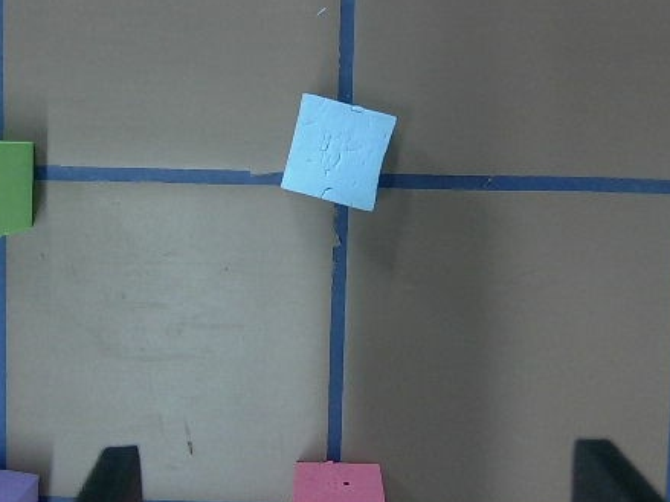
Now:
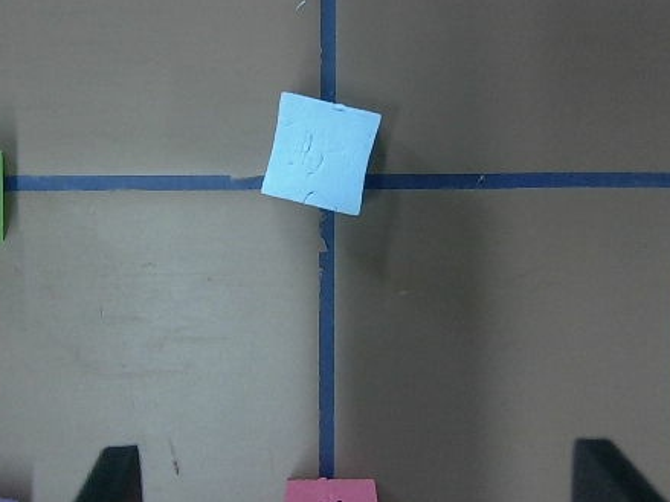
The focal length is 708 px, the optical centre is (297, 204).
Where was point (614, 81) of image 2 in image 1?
[618, 91]
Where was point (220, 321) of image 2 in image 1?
[236, 309]
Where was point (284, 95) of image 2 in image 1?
[305, 96]
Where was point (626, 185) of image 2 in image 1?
[627, 190]
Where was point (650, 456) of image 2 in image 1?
[643, 450]
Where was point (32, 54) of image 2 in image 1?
[65, 50]
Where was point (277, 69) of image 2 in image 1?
[297, 71]
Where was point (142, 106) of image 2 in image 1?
[168, 102]
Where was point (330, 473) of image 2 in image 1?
[337, 457]
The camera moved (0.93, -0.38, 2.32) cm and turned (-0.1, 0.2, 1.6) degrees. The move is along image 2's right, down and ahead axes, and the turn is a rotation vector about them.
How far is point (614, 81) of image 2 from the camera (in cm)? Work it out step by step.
Match in image 1: (618, 91)
Lens distortion: small
Without the rotation = (618, 91) rotated by (0.1, -0.2, -1.6) degrees = (612, 81)
Shift in x = 612 - 614 = -2 px, too small to triangulate
Depth ≈ 45.6 cm
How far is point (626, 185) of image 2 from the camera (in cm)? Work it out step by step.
Match in image 1: (627, 190)
Lens distortion: small
Without the rotation = (627, 190) rotated by (0.1, -0.2, -1.6) degrees = (623, 180)
Shift in y = 180 - 185 = -5 px, too small to triangulate
Depth ≈ 46.0 cm
